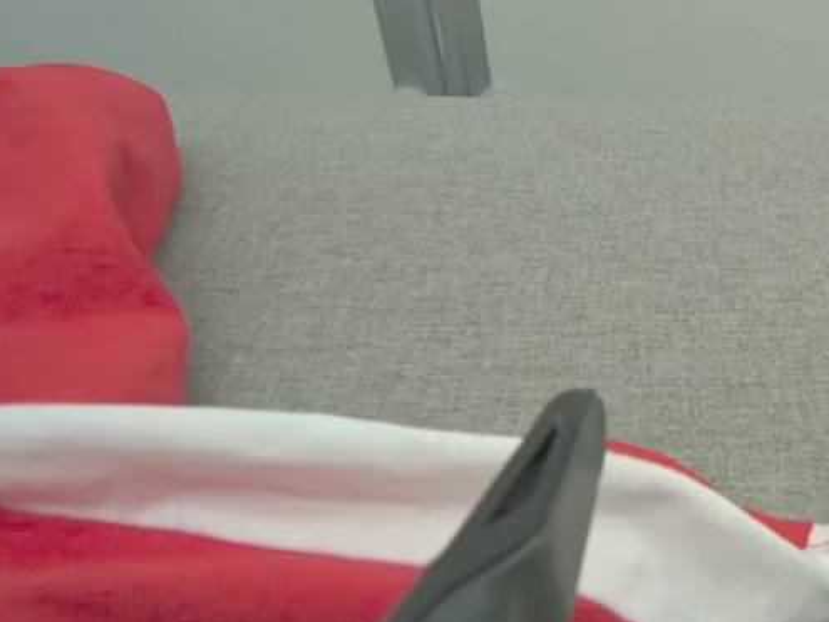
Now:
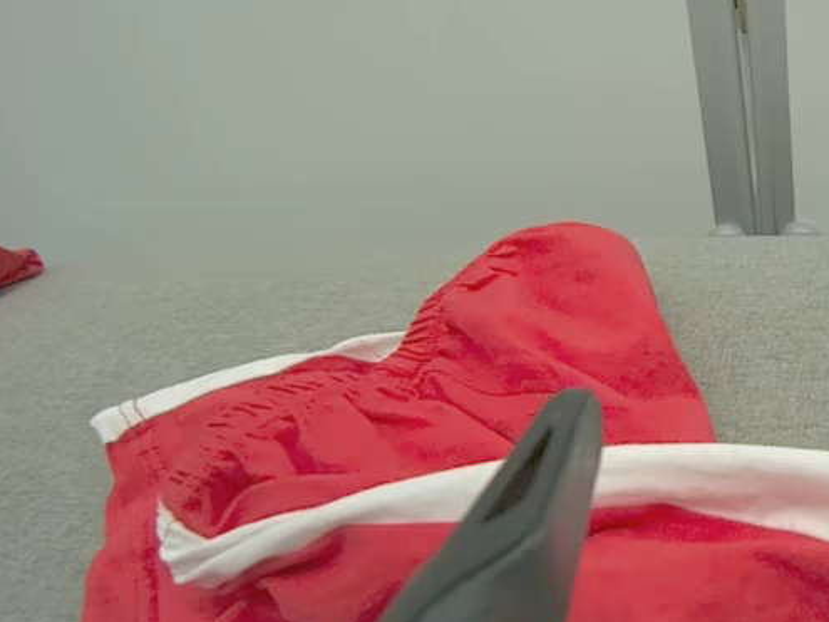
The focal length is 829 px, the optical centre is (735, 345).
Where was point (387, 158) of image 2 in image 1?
out of view
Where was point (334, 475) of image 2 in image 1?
out of view
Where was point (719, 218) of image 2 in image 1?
[397, 80]
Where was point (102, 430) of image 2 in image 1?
out of view
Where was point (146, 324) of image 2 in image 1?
out of view
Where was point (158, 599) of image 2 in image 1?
out of view
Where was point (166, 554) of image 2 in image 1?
out of view
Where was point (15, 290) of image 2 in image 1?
out of view
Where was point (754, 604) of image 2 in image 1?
out of view
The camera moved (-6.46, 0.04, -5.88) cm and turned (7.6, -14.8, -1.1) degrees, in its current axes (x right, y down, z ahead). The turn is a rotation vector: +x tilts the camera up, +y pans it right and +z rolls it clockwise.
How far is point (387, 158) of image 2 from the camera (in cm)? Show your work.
Same point in image 1: out of view, so can't triangulate
Estimated depth ≈ 77.3 cm
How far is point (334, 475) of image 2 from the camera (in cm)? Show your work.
Same point in image 1: out of view, so can't triangulate
Estimated depth ≈ 22.2 cm
